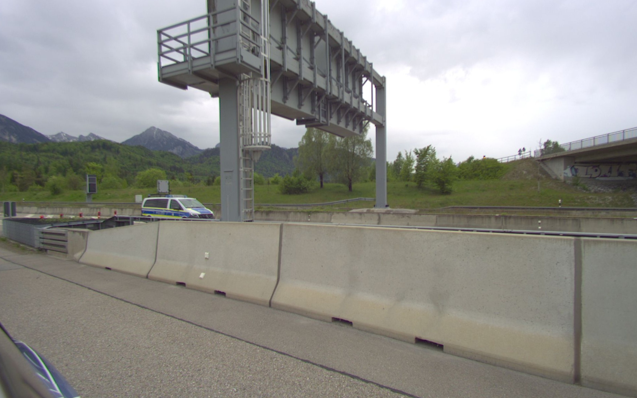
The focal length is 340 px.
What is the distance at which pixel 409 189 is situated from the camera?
5242 cm

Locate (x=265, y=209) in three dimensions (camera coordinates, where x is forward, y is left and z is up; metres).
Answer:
(27.99, 4.33, -0.85)

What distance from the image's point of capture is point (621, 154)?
42.6 meters

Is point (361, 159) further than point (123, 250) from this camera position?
Yes

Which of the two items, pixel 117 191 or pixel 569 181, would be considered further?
pixel 117 191

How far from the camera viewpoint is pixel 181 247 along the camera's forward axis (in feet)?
21.2

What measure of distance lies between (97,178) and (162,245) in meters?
80.6

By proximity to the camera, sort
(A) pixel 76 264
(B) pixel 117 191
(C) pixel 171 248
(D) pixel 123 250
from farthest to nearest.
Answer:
1. (B) pixel 117 191
2. (A) pixel 76 264
3. (D) pixel 123 250
4. (C) pixel 171 248

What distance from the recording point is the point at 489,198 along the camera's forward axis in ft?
135

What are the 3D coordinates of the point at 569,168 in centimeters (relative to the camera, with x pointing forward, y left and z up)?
(5177, -3783, 448)

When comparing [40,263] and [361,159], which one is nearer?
[40,263]

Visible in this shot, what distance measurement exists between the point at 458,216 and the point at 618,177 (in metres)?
45.5

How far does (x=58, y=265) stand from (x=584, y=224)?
72.1 feet

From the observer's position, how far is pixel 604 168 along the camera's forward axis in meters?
50.0

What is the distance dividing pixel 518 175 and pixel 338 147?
29.8 meters

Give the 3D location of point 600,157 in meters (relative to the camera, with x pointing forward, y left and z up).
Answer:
(46.32, -37.91, 5.48)

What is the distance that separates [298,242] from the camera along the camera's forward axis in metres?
4.75

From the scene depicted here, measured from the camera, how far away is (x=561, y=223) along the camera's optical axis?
1794cm

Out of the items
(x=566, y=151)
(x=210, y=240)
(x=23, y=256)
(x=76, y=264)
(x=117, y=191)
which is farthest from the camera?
(x=117, y=191)

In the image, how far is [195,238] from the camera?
6261mm

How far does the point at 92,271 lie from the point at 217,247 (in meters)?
4.16

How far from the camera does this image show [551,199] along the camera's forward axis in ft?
130

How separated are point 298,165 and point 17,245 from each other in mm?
45663
